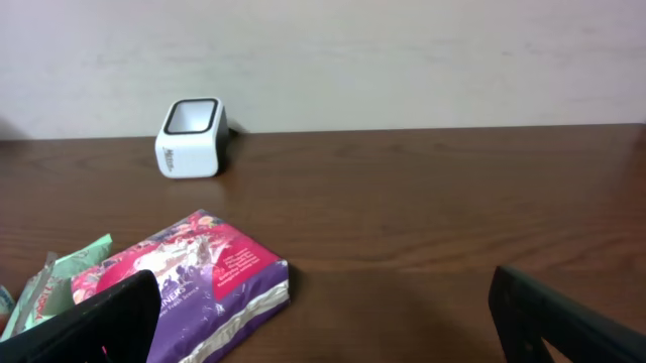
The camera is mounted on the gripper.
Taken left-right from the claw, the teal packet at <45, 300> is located 21.2 centimeters left.
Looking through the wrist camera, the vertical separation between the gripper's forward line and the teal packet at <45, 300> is 11.7 centimeters down.
